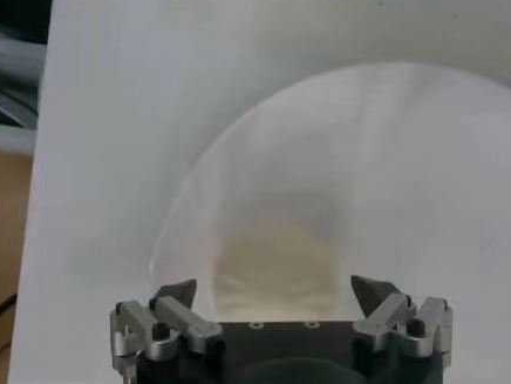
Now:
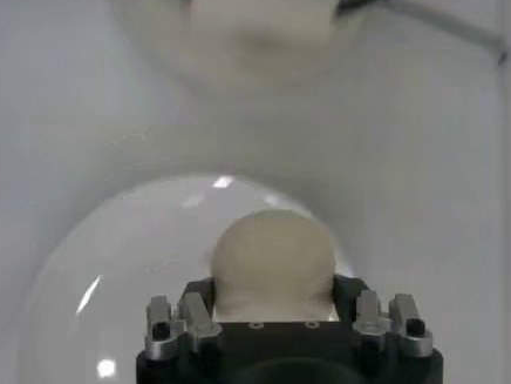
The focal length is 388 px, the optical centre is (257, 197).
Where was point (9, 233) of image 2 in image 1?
[136, 136]
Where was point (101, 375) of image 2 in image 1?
hidden
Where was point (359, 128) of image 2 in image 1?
out of view
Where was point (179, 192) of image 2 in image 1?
[373, 87]
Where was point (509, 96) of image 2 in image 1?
out of view
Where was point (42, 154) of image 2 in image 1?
[177, 28]
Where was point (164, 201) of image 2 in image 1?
[350, 100]
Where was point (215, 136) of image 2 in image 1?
[420, 7]
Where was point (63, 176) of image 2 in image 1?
[205, 61]
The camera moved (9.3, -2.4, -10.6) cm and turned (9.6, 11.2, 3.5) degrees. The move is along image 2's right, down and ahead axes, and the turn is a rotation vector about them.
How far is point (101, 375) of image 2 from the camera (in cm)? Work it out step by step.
Same point in image 1: hidden, so can't triangulate
Depth ≈ 34.4 cm
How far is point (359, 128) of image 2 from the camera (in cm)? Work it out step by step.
Same point in image 1: out of view, so can't triangulate
Depth ≈ 42.9 cm
